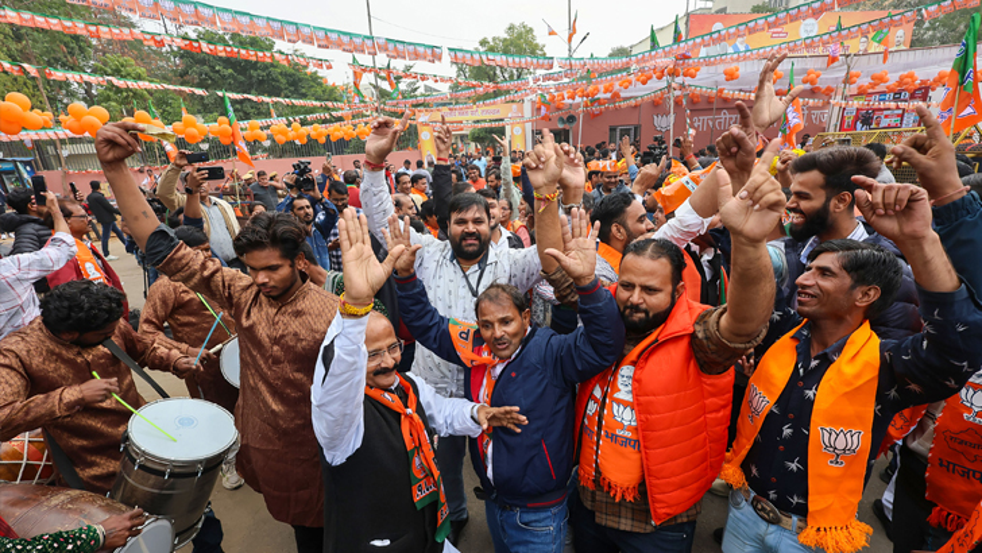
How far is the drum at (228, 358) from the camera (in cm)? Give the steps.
Edges: (236, 334), (236, 388)
Actual size ~ 32.9 cm
Size in pixels = 388 - 334 = 54 px
Focal length ~ 440 px
Distance from the camera = focal length * actual size / size in pixels = 440 * 32.9 / 54 = 268.1 cm
